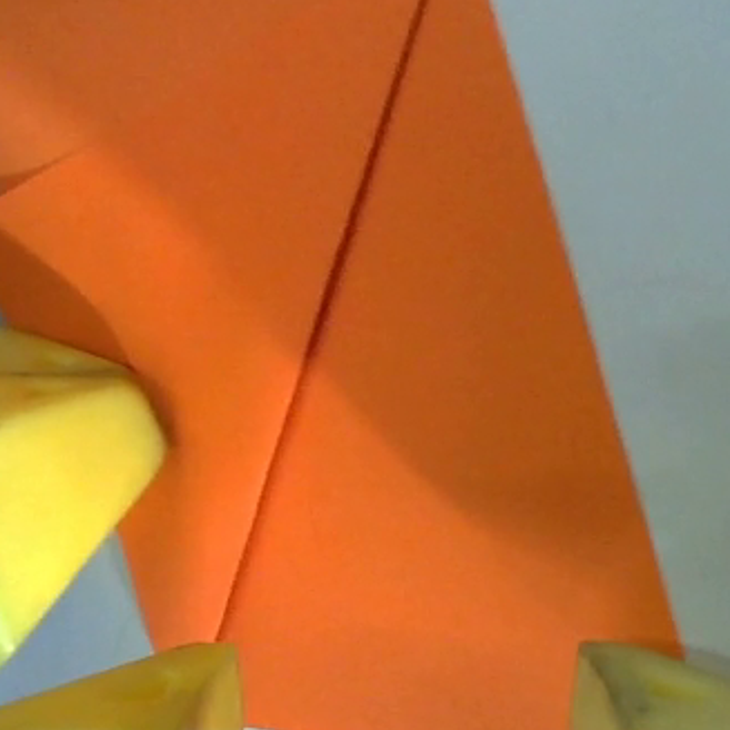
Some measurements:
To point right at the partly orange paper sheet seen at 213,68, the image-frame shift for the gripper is up.
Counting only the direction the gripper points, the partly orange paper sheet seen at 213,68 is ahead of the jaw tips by 0.043 m.
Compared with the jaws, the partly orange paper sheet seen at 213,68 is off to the left.
